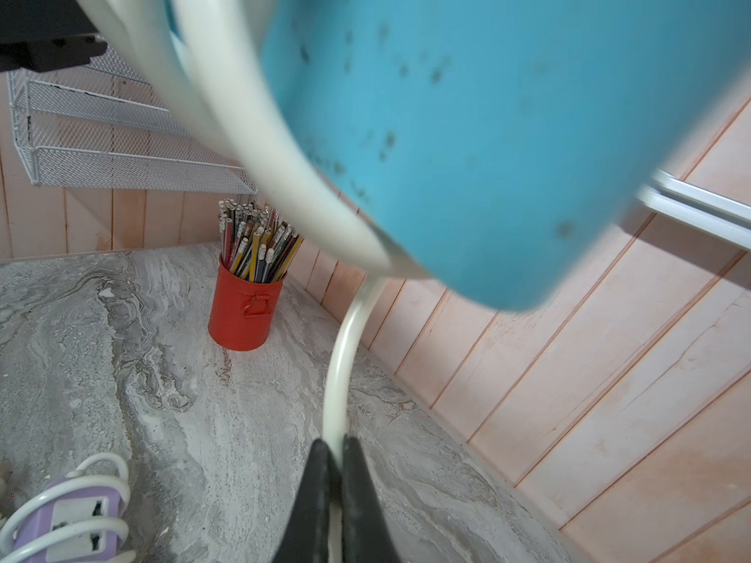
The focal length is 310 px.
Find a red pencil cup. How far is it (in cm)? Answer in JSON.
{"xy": [242, 309], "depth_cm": 43.0}
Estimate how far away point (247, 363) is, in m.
0.452
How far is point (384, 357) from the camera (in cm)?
59.6
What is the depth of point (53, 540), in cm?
19.5
